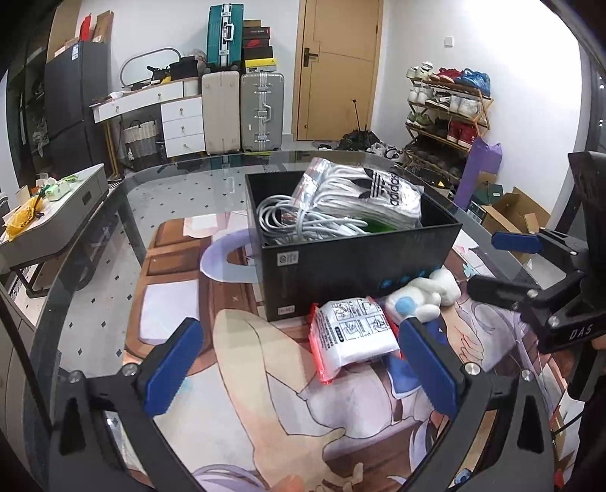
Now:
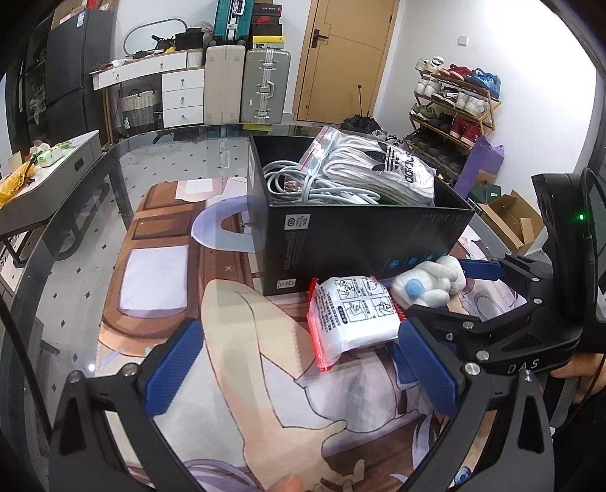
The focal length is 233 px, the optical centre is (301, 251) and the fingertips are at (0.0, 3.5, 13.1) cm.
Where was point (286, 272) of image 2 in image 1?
[285, 300]
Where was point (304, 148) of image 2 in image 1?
[296, 182]
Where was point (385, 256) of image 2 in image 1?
[377, 277]
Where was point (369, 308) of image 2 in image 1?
[363, 327]
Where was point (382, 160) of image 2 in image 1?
[368, 187]
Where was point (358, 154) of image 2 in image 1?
[345, 184]
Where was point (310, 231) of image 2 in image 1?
[302, 263]
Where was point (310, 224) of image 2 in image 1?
[300, 259]
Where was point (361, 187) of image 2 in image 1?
[350, 216]
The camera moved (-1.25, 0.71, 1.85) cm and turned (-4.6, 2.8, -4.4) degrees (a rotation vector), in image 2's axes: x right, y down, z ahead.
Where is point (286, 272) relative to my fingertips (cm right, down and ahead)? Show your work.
In image 1: (285, 300)
Lens distortion: small
Corrected for the turn = (285, 300) rotated by (4.6, -2.8, 4.4) degrees = (271, 279)
Parallax in x = 271 - 286 = -15 px
Pixels from centre = 271 - 301 = -30 px
Depth = (focal length * move right - pixels from centre * move ahead) / parallax = (233 * (-1.25) - (-30) * 1.85) / (-15) = (-291.25 - (-55.5)) / (-15) = -235.75 / (-15) = 15.7 cm
Right of the camera = (x - centre x) * depth / focal length = (286 - 301) * 15.7 / 233 = -1.0 cm
Down from the camera = (y - centre y) * depth / focal length = (272 - 251) * 15.7 / 233 = 1.4 cm
From the fingertips = (right, down, depth) - fingertips = (-1.0, 1.4, 15.7) - (0.0, 3.5, 13.1) = (-1.0, -2.1, 2.6) cm
If I closed now, would that point be between the fingertips? no
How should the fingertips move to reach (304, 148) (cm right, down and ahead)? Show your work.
In image 1: (296, 182)
Lens distortion: too large to triangulate
Depth: about 21.0 cm
Right of the camera: about 0.3 cm
Down from the camera: about -10.0 cm
From the fingertips = (right, down, depth) - fingertips = (0.3, -10.0, 21.0) - (0.0, 3.5, 13.1) = (0.3, -13.5, 7.9) cm
If I closed now, would that point be between the fingertips? no
